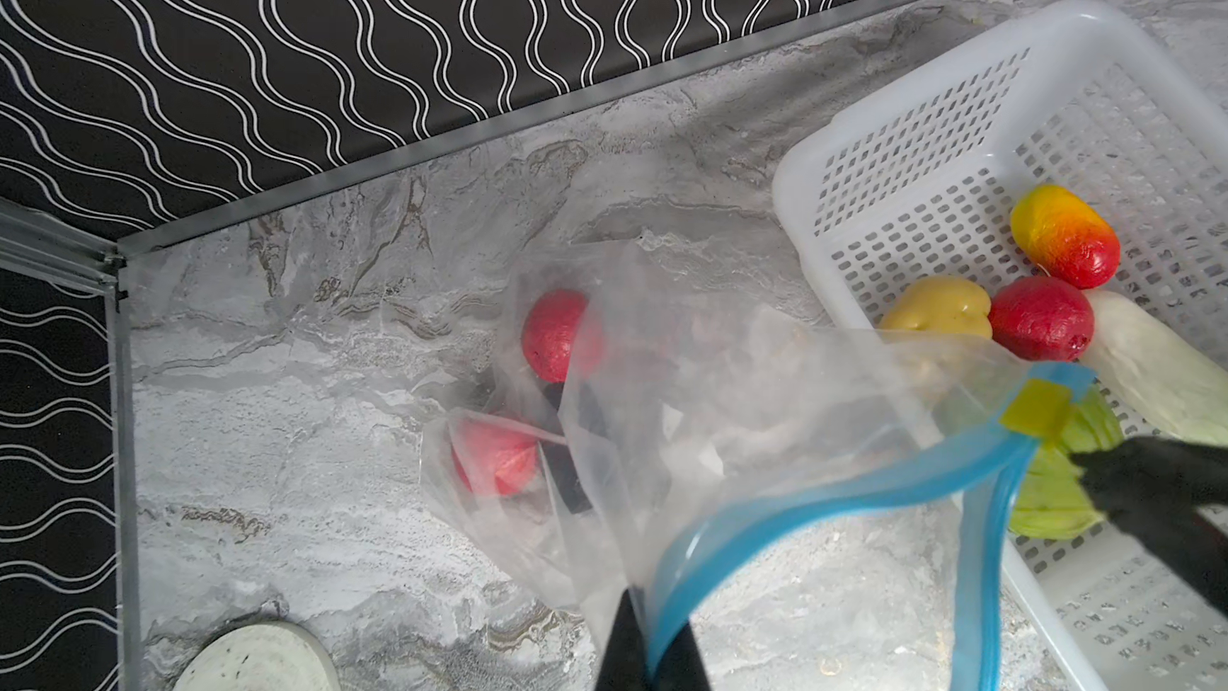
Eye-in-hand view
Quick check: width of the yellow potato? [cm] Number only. 3.9
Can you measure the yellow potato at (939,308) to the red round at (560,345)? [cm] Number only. 25.6
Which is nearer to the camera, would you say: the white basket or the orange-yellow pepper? white basket
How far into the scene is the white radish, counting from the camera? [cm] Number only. 30.5
